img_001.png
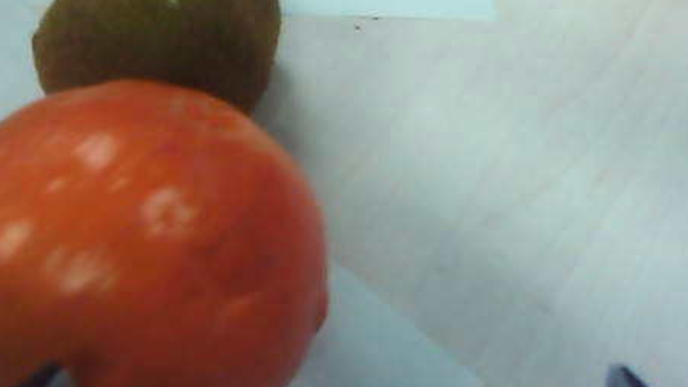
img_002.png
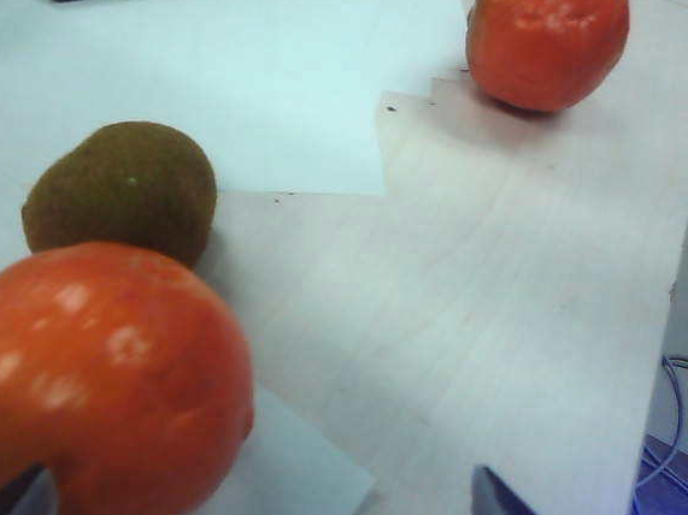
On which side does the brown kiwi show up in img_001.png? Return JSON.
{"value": "left"}
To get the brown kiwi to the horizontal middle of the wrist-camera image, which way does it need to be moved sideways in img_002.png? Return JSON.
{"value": "right"}
